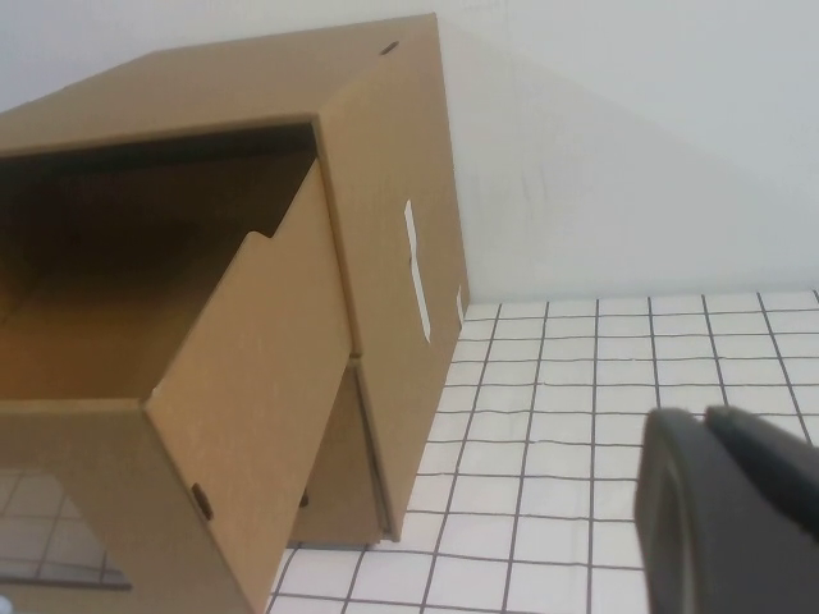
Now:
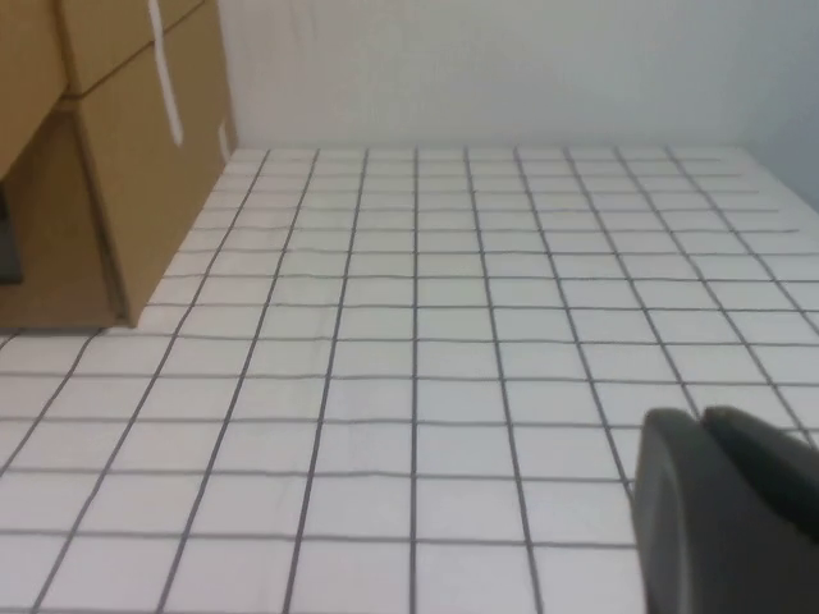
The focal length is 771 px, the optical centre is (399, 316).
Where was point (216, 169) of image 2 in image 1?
[454, 336]
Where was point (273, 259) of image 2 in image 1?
[517, 453]
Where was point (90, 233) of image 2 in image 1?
[362, 465]
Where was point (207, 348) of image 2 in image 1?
[467, 571]
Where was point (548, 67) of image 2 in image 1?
[795, 214]
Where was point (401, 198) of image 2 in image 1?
[639, 370]
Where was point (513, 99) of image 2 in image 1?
[756, 246]
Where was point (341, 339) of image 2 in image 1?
[595, 566]
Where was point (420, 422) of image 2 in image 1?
out of view
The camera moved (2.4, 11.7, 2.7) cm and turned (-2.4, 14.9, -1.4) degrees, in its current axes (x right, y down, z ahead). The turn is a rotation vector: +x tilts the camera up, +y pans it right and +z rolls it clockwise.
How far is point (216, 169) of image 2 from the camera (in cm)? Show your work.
In image 1: (454, 336)
Lens distortion: small
With the camera's turn undone = (454, 336) rotated by (2.4, -14.9, 1.4) degrees = (252, 302)
Shift in y = 302 − 169 = 133 px
Pixels from centre = 302 − 316 = -14 px
Depth = (focal length × move down − pixels from centre × move ahead) / shift = (771 × 11.7 − (-14) × 2.7) / 133 = (9020.7 − (-37.8)) / 133 = 9058.5 / 133 = 68.1 cm
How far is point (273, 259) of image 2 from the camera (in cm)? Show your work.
In image 1: (517, 453)
Lens distortion: small
With the camera's turn undone = (517, 453) rotated by (2.4, -14.9, 1.4) degrees = (312, 419)
Shift in y = 419 − 259 = 160 px
Pixels from centre = 419 − 316 = 103 px
Depth = (focal length × move down − pixels from centre × move ahead) / shift = (771 × 11.7 − 103 × 2.7) / 160 = (9020.7 − 278.1) / 160 = 8742.6 / 160 = 54.6 cm
